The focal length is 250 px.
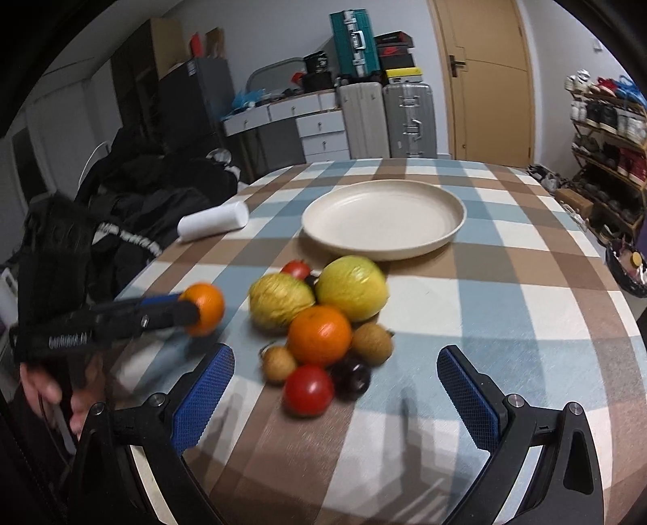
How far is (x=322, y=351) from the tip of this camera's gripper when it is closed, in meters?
0.03

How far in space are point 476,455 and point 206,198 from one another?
853 millimetres

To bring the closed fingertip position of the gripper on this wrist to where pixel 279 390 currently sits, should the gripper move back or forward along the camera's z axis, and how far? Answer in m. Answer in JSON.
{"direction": "forward", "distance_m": 0.033}

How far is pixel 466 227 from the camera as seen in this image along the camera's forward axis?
0.29 metres

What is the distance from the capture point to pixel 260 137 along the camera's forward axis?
6.931 ft

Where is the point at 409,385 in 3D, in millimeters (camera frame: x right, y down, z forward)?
(50, 70, 150)

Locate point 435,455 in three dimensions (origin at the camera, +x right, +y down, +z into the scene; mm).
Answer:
(58, 102, 109)

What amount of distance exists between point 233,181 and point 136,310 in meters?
0.91

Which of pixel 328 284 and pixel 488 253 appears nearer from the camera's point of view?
pixel 328 284

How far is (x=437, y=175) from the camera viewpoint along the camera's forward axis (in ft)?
1.49

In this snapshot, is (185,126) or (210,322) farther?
(185,126)

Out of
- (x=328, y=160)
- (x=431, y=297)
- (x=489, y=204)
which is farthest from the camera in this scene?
(x=328, y=160)

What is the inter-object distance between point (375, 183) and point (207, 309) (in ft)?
1.04

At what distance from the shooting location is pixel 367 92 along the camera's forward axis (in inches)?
56.00

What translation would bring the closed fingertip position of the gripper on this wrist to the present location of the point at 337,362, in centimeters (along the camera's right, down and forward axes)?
(0.1, 1.7, 2.3)

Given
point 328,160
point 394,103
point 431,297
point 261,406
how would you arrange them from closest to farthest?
point 261,406 < point 431,297 < point 394,103 < point 328,160

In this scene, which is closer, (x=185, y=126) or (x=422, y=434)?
(x=422, y=434)

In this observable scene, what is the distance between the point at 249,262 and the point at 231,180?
748 mm

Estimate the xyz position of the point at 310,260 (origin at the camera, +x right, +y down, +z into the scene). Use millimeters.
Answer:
(-28, -22, 283)

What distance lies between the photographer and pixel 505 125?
71.55 inches

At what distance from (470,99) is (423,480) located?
2.87m

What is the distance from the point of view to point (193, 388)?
2.91 inches

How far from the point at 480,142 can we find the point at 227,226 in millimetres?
2773

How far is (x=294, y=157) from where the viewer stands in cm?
224.0

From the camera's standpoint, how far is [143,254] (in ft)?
1.93

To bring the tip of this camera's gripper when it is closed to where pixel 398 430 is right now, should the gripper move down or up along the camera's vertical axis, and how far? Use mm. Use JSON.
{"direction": "down", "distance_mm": 55}

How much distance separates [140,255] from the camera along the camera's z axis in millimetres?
582
